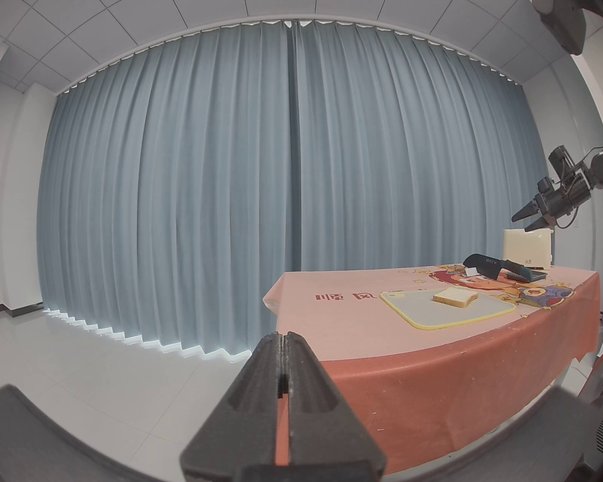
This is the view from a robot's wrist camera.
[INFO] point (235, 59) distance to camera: 46.0 in
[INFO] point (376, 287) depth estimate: 21.0 in
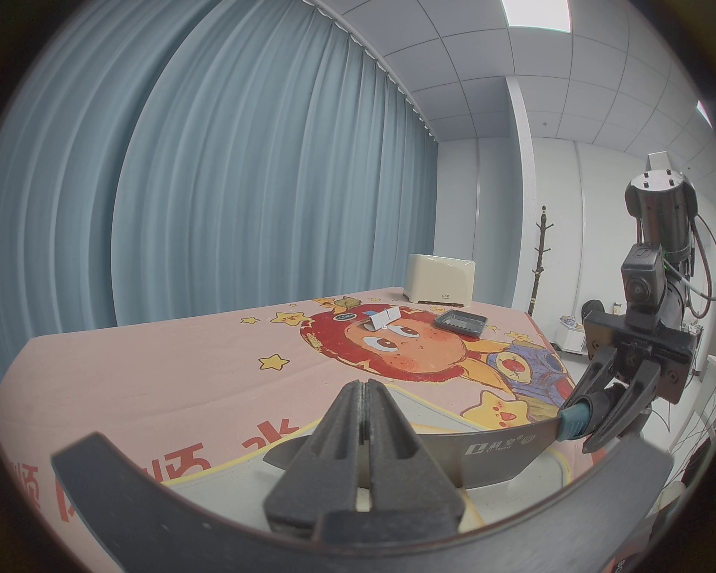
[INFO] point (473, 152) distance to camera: 89.3 in
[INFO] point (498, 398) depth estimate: 6.5 in
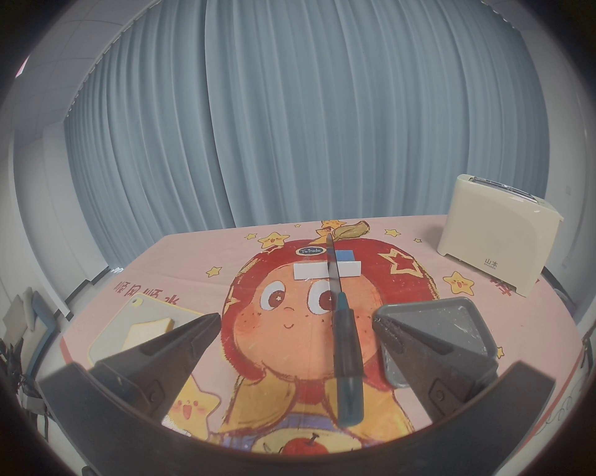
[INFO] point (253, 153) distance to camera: 32.9 in
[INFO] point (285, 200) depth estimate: 39.4 in
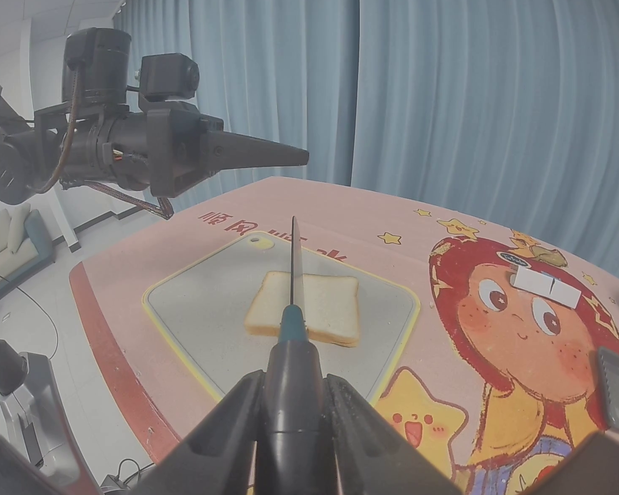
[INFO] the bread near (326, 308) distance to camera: 7.4 in
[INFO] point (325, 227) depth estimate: 14.0 in
